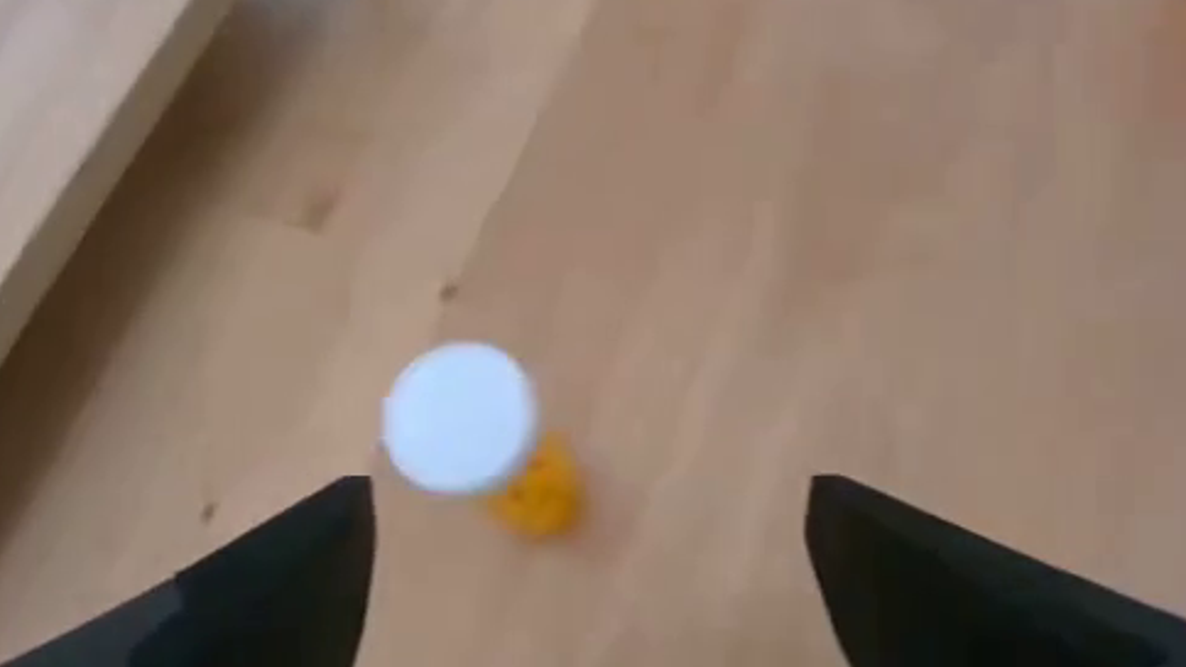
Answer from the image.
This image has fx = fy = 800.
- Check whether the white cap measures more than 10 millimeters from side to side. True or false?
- true
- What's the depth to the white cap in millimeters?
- 131 millimeters
